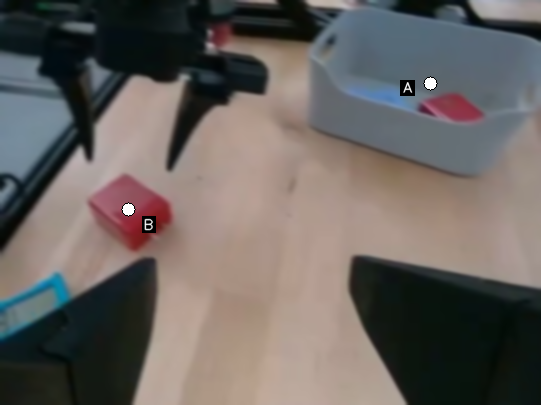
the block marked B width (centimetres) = 6
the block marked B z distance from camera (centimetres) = 33
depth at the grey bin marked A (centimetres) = 46
